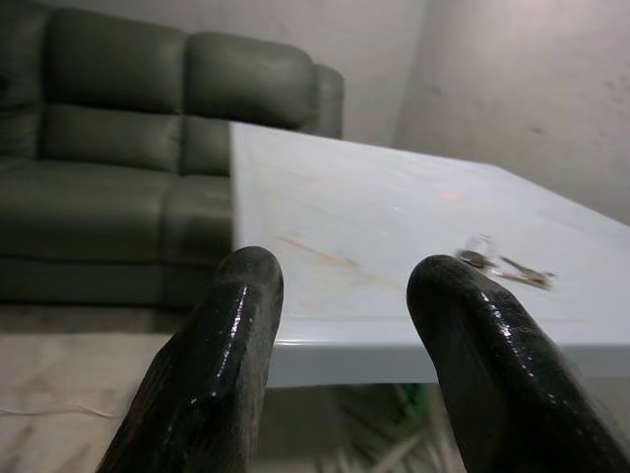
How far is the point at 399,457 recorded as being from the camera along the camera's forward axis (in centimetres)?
83.5

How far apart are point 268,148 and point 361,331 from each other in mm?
554

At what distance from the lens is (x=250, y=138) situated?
0.808 m

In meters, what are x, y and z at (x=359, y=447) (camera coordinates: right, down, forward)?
(0.100, 0.524, 0.977)

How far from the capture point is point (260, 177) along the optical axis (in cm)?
61.5

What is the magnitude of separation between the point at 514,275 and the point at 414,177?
15.76 inches

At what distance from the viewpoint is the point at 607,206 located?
923 mm

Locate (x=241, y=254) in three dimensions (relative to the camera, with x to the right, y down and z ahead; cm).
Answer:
(-1.8, 0.5, 9.5)

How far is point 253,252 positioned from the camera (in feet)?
0.315

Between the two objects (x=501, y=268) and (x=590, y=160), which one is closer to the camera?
(x=501, y=268)

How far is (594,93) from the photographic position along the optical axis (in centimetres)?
97.4

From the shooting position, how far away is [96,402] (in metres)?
0.963

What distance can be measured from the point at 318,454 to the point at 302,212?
698 millimetres

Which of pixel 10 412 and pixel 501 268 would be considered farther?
pixel 10 412

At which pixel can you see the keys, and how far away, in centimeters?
[529,277], 44.8 centimeters

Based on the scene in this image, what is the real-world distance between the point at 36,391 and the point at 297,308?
98.6cm

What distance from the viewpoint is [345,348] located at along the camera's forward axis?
0.934 feet

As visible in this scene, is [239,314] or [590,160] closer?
[239,314]
